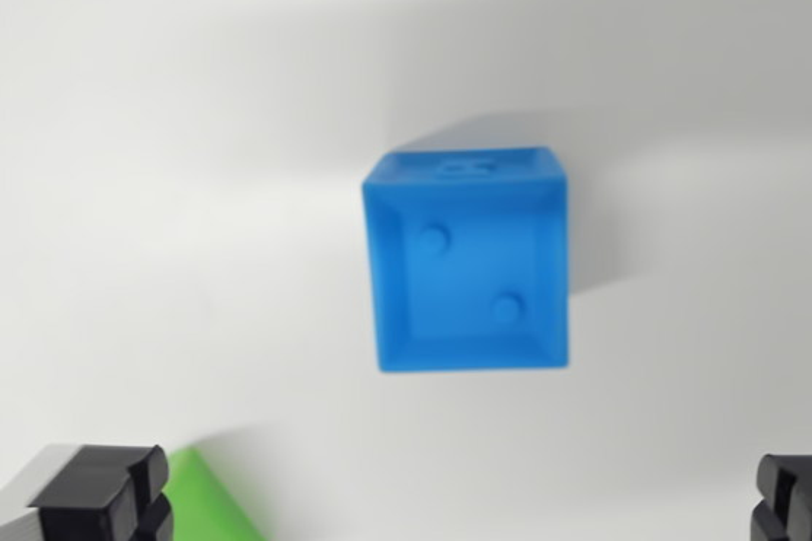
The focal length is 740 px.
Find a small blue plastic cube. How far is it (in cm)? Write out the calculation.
Location: (468, 225)
Endpoints: (371, 261), (566, 256)
Apparent size = √((566 − 371)² + (261 − 256)²) = 195 px
Physical size ≈ 5.2 cm
Depth = focal length × physical size / apparent size = 740 × 5.2 / 195 = 19.7 cm
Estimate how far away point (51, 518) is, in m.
0.094
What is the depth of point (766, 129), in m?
0.236
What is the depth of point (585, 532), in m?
0.278
